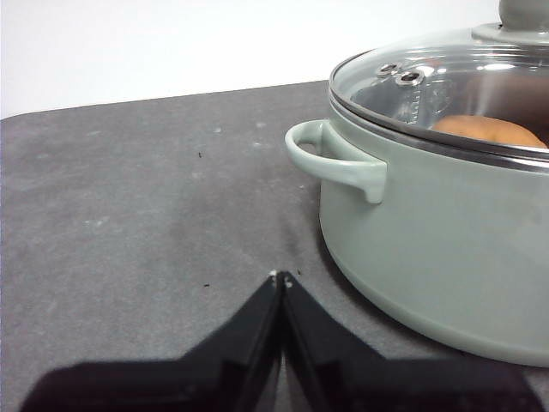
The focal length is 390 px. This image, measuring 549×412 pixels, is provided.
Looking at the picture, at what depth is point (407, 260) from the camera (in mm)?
208

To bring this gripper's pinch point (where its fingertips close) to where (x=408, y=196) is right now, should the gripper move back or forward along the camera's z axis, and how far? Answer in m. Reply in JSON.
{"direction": "forward", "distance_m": 0.060}

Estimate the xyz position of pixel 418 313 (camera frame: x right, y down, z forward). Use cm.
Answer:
(7.7, 6.0, 21.9)

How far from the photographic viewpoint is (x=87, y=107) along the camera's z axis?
0.692 meters

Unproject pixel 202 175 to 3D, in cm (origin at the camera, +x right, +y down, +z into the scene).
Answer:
(-9.2, -3.7, 45.7)

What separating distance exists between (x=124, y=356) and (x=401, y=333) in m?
0.178

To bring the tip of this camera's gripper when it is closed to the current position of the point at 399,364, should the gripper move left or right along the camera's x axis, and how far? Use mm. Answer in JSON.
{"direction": "right", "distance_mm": 17}

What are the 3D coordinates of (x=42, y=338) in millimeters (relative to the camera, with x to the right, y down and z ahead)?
(-161, 89, 263)

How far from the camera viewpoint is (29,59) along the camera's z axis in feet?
2.096

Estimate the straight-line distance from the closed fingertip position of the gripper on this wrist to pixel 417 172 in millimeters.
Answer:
93

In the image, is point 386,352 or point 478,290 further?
point 386,352

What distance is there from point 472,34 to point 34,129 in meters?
0.624

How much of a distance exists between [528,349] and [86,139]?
57.4cm

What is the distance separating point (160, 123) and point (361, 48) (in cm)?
42.3

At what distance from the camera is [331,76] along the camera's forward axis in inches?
10.36

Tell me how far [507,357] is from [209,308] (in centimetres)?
18.5

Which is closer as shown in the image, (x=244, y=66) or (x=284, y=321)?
(x=284, y=321)

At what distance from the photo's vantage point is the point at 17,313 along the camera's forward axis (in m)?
0.282

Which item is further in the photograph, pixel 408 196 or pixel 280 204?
pixel 280 204

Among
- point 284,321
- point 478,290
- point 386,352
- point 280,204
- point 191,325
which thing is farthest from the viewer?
point 280,204

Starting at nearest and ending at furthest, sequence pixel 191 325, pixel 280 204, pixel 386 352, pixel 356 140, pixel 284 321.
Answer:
pixel 284 321 < pixel 356 140 < pixel 386 352 < pixel 191 325 < pixel 280 204

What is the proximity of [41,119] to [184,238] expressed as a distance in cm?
46.0

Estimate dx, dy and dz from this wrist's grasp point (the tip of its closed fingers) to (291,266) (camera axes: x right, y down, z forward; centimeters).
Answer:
(0.8, 2.2, 18.1)

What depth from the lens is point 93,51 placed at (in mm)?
659

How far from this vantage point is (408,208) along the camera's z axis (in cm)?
19.5

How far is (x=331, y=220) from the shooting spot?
26.8 centimetres

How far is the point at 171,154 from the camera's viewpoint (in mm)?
508
